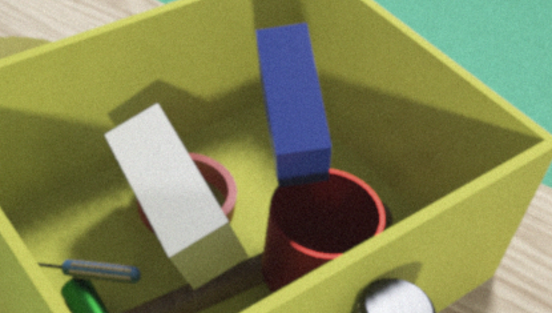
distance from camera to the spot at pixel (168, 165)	69.2 cm.
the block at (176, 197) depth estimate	67.4 cm.
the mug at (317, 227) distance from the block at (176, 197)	14.6 cm.
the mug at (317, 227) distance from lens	75.8 cm.
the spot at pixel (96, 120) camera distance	76.1 cm.
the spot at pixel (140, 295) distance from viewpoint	72.0 cm.
